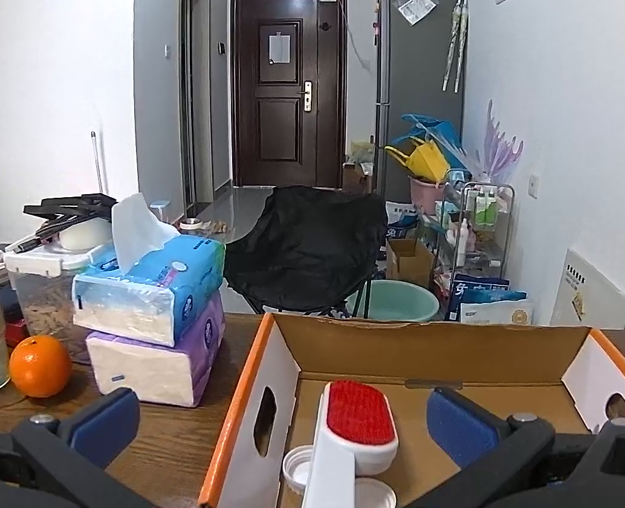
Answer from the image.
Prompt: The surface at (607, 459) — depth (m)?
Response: 0.073 m

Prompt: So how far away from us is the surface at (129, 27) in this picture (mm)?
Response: 2271 mm

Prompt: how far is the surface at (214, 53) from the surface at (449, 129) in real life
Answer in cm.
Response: 251.6 cm

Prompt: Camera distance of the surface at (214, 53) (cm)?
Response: 389.8 cm

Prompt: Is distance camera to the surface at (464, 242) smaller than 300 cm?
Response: Yes

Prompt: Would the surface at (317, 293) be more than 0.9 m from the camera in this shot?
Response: Yes

